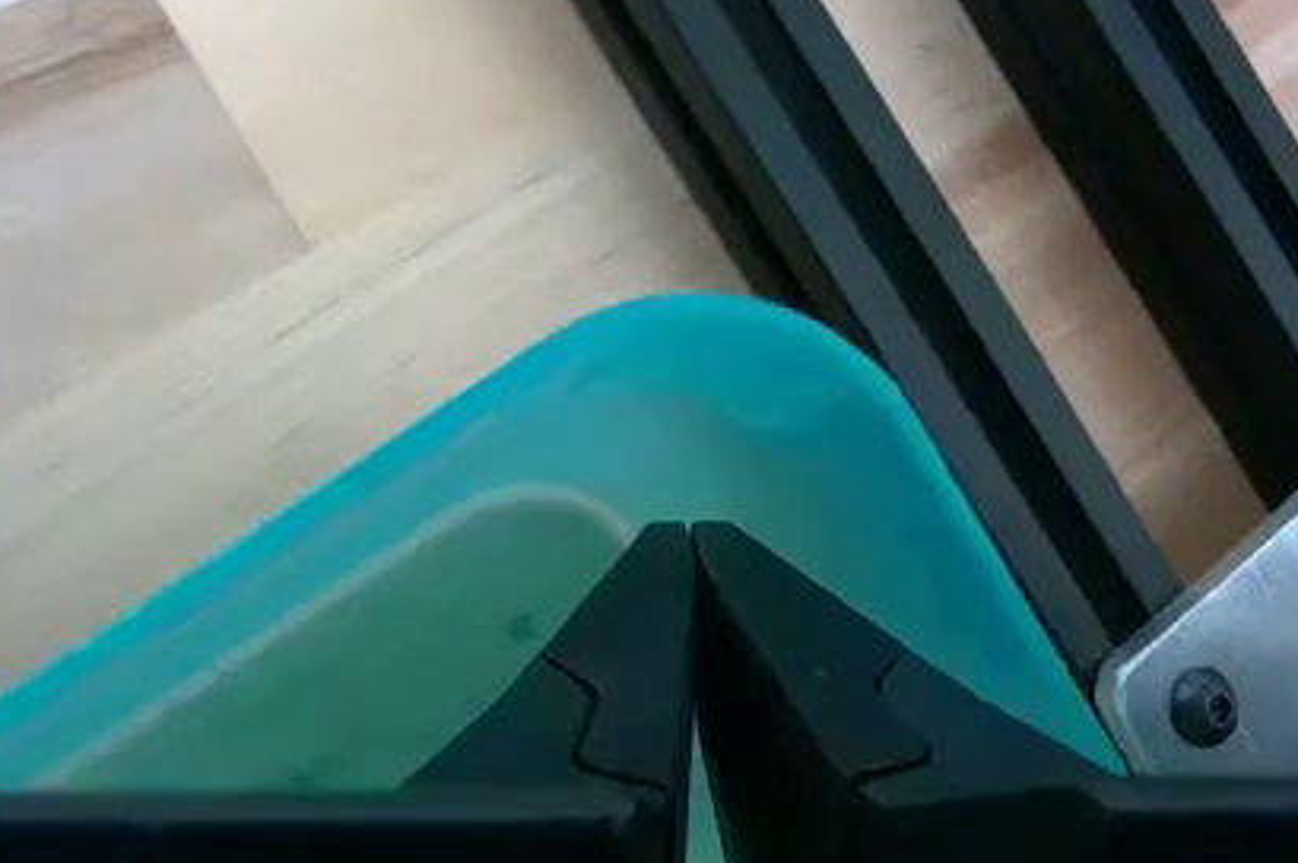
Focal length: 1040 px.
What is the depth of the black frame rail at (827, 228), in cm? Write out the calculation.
Actual size ~ 2.6 cm
Edges: (753, 276), (925, 168)
Size in the image = sqrt((925 - 753)**2 + (276 - 168)**2) = 203 px
Distance from the camera = focal length * actual size / size in the image = 1040 * 2.6 / 203 = 13.3 cm
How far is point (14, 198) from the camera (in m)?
0.12
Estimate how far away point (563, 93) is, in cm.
14.3
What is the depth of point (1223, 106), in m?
0.15
